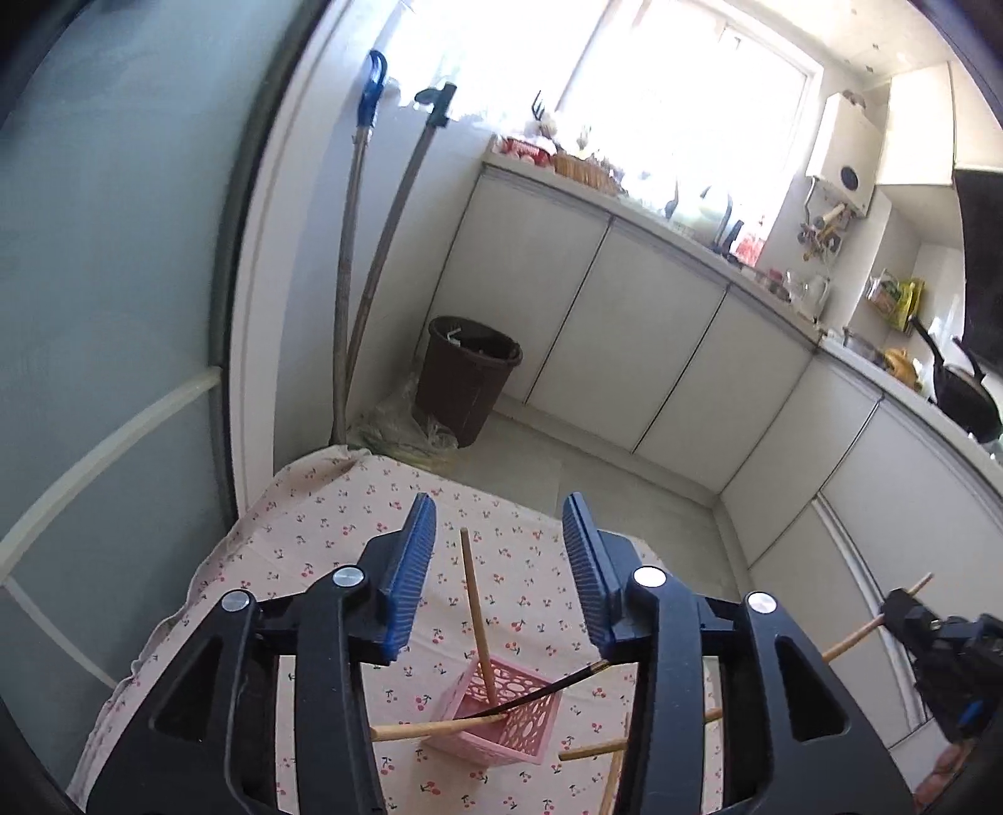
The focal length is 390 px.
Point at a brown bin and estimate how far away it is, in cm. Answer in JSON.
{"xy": [468, 366], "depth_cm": 93.1}
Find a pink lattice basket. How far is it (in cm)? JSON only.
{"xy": [513, 740], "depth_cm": 23.4}
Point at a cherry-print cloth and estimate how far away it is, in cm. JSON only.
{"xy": [329, 502], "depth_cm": 44.0}
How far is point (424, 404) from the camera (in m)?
1.026
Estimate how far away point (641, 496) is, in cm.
123.6
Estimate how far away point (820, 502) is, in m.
0.751
